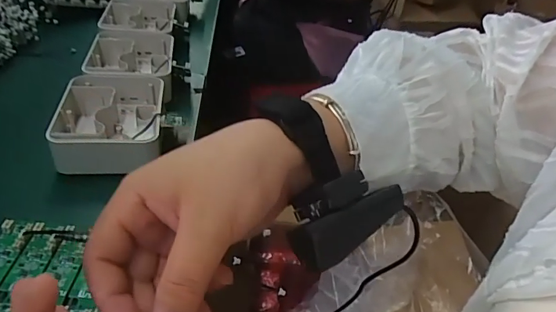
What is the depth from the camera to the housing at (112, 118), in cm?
44.1
